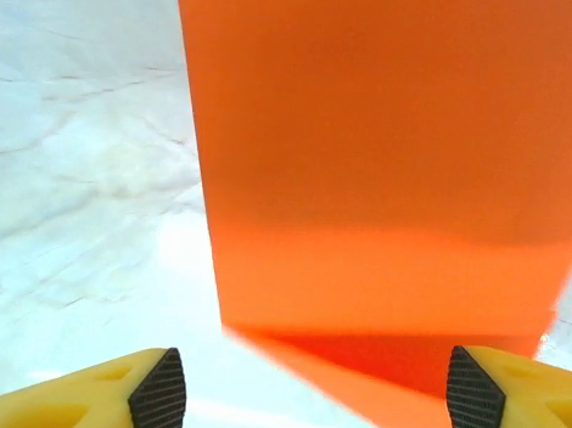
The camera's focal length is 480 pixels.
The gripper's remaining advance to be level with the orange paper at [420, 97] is 78 mm.
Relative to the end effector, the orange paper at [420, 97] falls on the right.
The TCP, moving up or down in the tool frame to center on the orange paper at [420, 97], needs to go 33 mm up.
